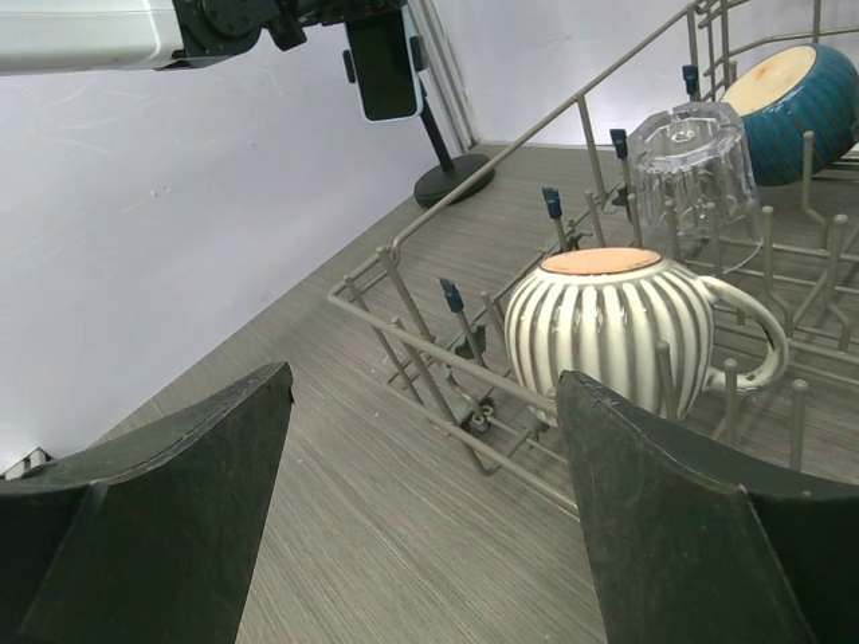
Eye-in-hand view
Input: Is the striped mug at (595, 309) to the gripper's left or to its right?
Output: Right
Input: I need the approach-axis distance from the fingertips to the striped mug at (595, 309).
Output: 6.8 centimetres
